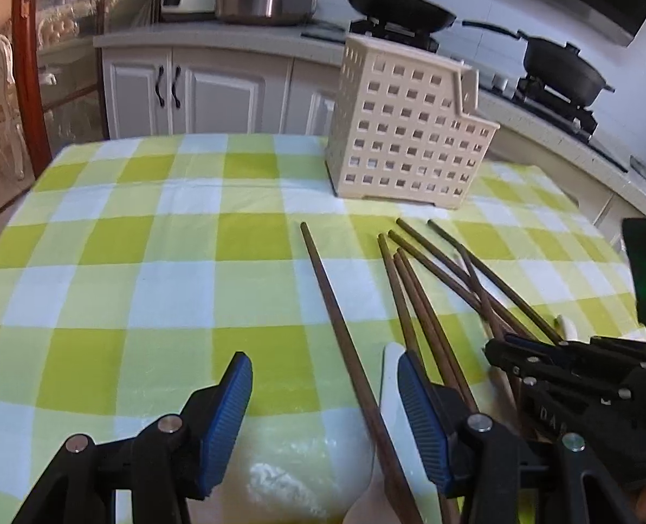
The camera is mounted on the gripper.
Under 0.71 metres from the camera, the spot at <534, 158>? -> yes
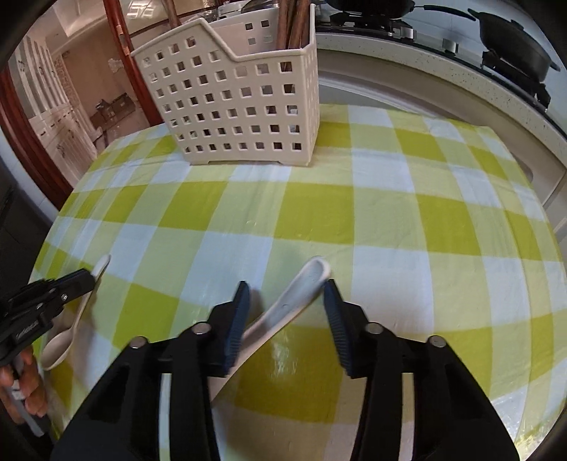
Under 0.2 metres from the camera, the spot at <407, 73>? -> no
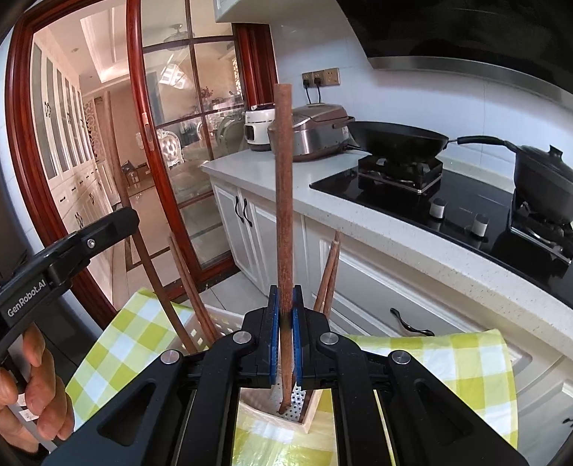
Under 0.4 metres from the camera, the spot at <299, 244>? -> no
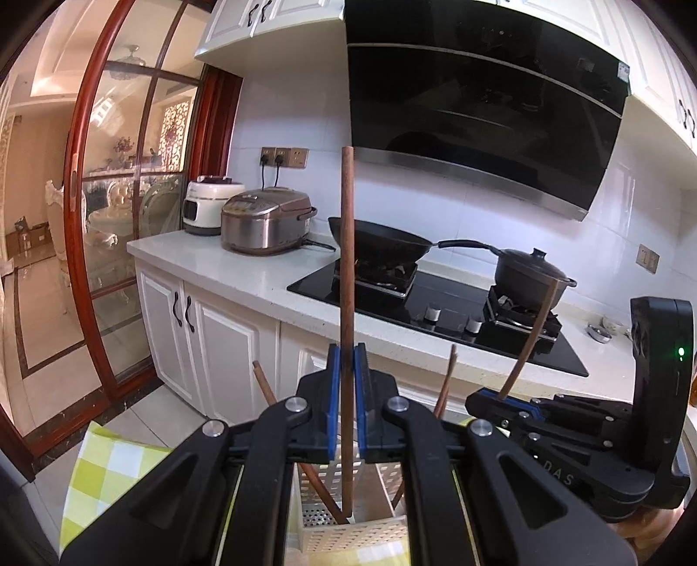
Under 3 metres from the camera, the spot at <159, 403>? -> yes
